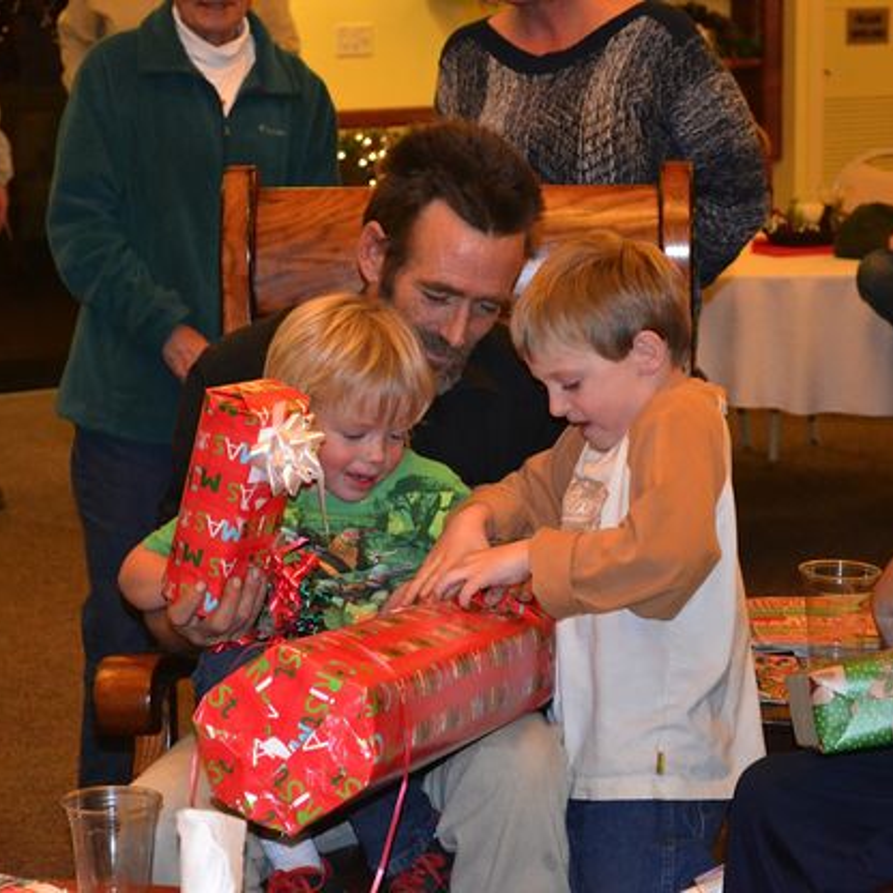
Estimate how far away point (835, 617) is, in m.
2.66
